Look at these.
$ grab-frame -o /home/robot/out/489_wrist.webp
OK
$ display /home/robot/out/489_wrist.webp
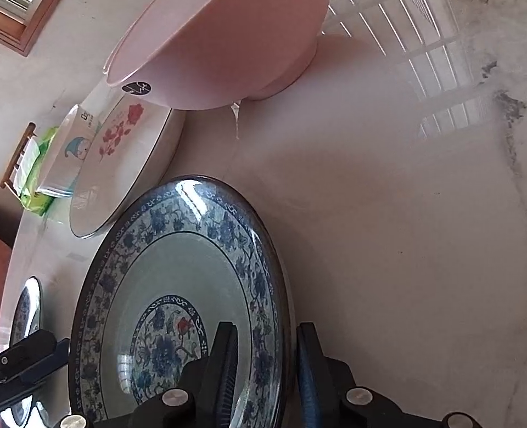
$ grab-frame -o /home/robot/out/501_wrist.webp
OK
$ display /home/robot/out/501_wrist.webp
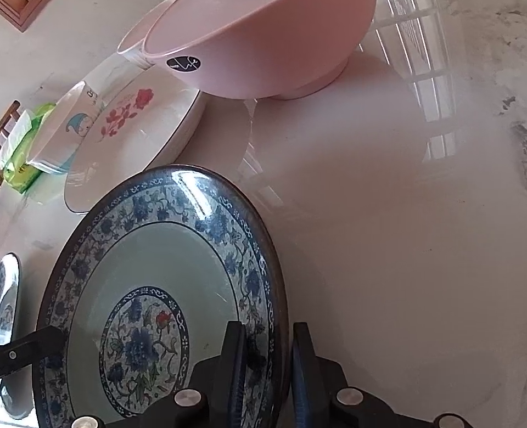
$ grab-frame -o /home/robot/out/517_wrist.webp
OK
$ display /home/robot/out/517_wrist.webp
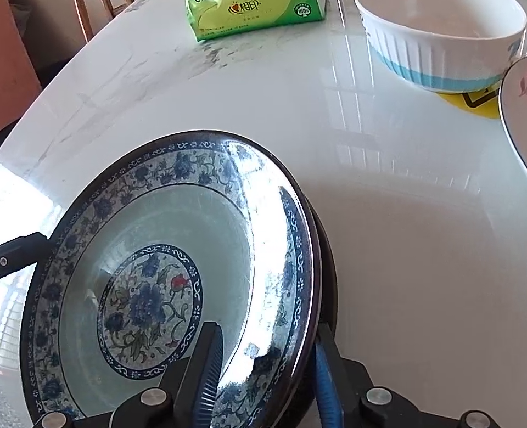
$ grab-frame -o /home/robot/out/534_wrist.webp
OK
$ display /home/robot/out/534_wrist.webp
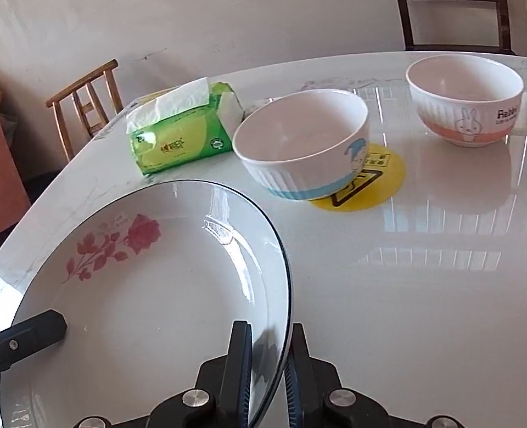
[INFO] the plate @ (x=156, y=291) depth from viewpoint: 168 mm
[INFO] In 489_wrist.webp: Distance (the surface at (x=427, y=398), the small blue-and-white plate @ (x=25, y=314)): 479 mm
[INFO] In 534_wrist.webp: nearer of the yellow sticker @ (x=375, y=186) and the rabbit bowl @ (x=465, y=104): the rabbit bowl
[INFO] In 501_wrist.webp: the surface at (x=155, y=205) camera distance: 188 mm
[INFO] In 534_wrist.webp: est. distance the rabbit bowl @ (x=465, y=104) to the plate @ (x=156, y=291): 257 mm
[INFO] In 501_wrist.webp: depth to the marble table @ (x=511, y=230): 110 mm
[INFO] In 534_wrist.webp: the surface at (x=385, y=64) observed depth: 456 mm
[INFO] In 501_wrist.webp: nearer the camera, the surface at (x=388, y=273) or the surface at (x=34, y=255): the surface at (x=388, y=273)
